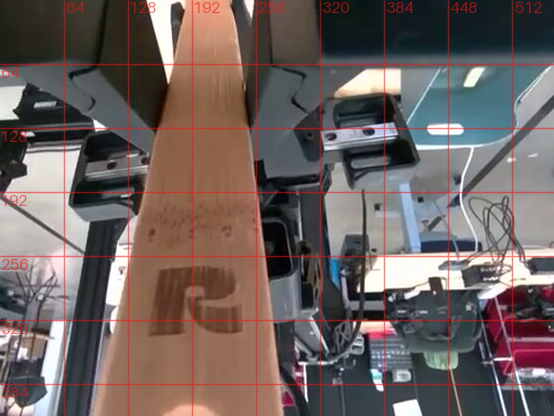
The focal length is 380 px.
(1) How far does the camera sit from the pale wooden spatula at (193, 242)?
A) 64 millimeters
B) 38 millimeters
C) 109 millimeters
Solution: A) 64 millimeters
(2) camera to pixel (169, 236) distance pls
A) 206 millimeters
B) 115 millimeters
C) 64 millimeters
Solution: C) 64 millimeters
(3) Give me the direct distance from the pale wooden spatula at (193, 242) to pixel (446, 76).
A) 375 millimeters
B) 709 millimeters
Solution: B) 709 millimeters
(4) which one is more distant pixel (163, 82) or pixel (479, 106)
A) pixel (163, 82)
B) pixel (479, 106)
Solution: B) pixel (479, 106)
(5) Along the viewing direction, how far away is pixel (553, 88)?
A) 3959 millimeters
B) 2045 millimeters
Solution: B) 2045 millimeters
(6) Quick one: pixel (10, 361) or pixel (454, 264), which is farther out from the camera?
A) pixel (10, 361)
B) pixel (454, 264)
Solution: A) pixel (10, 361)
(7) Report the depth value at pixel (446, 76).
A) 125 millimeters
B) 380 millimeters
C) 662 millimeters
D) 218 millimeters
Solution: C) 662 millimeters
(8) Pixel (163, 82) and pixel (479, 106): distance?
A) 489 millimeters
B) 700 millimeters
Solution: B) 700 millimeters
